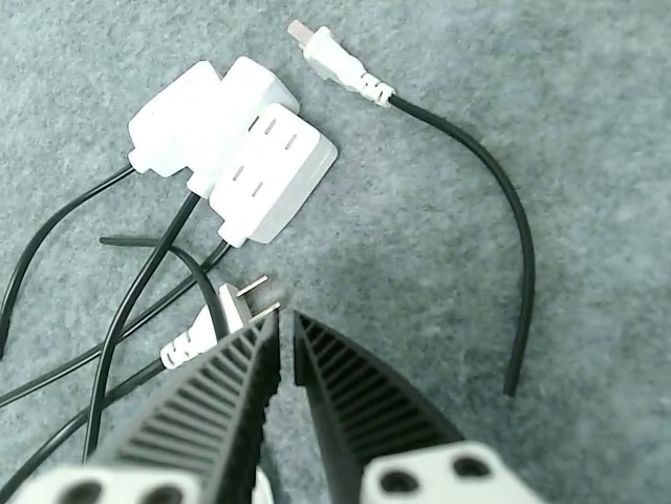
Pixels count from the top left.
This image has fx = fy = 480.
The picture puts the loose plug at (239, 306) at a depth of 15.7 centimetres.
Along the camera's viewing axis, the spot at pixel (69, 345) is 18.7 centimetres out.
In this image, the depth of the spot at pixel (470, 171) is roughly 14.6 centimetres.
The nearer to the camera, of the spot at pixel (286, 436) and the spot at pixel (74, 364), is the spot at pixel (286, 436).
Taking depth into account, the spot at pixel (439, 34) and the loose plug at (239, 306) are 11.3 centimetres apart.
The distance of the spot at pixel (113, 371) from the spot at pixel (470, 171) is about 14.2 centimetres.
